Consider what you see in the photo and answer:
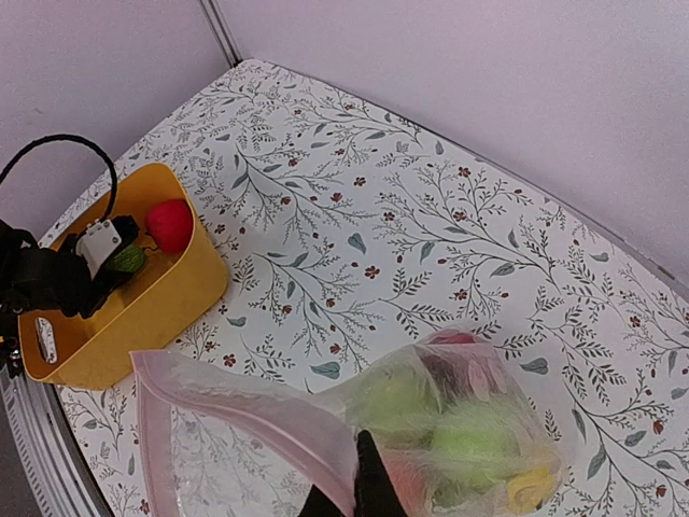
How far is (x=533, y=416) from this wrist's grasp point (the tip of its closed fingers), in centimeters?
30.0

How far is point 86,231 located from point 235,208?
221mm

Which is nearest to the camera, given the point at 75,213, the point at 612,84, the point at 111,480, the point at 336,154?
the point at 612,84

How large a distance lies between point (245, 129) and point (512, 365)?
56.4 cm

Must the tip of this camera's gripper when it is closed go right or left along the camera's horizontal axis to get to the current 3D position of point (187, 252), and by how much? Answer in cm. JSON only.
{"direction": "left", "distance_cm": 16.3}

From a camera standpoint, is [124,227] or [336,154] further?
[336,154]

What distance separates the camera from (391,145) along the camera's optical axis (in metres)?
0.527

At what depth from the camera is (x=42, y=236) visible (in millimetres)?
661

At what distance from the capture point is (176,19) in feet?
2.105

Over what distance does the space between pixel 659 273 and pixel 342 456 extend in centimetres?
49.2

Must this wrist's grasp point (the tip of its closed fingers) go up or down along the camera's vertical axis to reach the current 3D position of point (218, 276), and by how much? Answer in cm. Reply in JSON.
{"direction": "up", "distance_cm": 2.8}

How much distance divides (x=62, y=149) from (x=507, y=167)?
0.862m

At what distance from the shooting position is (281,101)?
642 millimetres

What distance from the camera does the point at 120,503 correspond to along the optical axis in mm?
335

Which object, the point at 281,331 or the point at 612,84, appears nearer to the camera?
the point at 612,84

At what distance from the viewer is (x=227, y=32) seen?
732 mm

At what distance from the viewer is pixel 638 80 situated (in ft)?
0.813

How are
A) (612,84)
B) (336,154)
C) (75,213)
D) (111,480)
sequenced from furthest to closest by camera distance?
(75,213)
(336,154)
(111,480)
(612,84)

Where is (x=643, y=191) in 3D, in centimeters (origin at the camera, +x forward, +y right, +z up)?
(32.9, 34.9, 7.6)

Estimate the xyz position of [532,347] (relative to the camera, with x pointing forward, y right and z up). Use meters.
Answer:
(0.352, 0.200, -0.098)

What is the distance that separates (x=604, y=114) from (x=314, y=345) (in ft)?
1.358

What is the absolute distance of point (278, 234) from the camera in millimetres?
488

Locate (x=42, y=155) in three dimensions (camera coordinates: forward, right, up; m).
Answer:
(0.576, -0.647, 0.214)

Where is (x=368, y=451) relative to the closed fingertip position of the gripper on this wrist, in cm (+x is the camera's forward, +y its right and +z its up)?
(-1.5, 0.4, 0.6)

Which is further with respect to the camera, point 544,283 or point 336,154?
point 336,154

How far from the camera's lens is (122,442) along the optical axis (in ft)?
1.240

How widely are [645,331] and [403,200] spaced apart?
35.2cm
